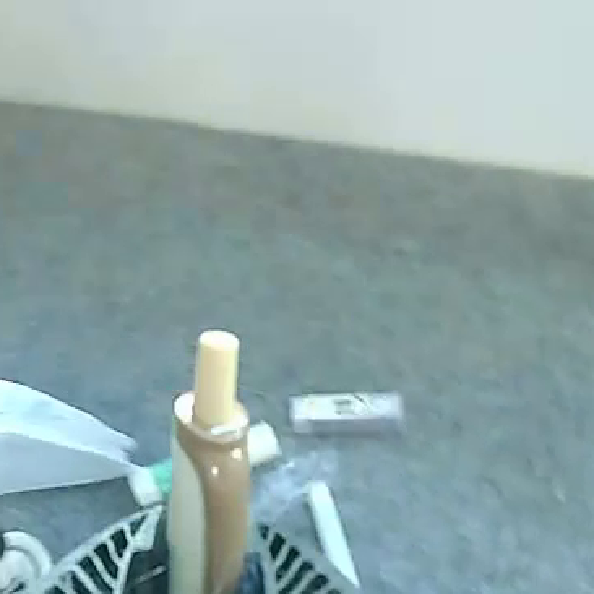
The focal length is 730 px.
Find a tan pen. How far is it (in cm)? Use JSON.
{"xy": [210, 489], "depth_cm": 11.0}
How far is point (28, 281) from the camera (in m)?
0.50
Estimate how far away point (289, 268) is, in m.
0.47
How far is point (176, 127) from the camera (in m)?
0.57
